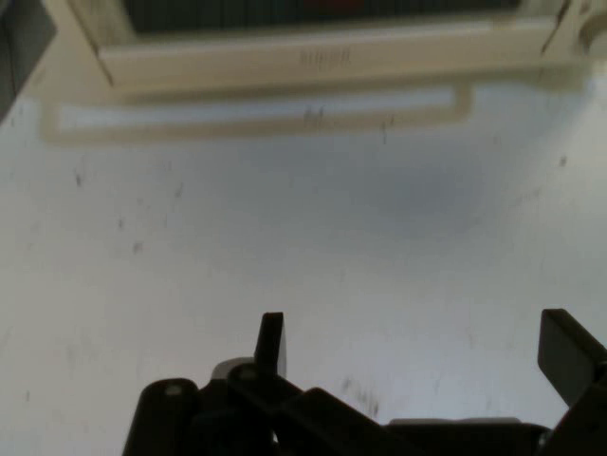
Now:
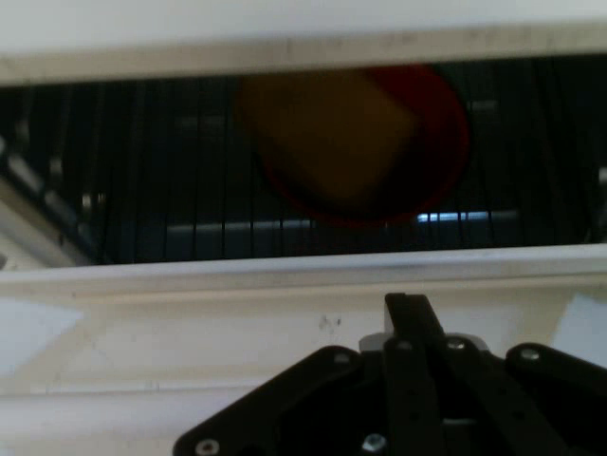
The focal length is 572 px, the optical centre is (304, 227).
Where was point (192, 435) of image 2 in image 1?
on the gripper
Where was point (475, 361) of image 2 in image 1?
on the gripper
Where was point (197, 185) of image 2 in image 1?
out of view
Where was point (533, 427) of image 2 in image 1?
on the gripper
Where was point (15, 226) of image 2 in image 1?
out of view
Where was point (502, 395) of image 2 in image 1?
on the gripper
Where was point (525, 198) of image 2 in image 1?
out of view
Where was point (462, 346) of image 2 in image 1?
on the gripper
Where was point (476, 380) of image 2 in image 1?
on the gripper
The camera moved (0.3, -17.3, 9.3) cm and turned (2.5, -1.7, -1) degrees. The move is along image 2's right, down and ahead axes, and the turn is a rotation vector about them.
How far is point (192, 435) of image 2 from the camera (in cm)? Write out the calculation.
Same point in image 1: it moves with the camera, so can't triangulate
Depth ≈ 10.7 cm
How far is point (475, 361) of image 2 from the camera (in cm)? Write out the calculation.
Same point in image 1: it moves with the camera, so can't triangulate
Depth ≈ 12.6 cm
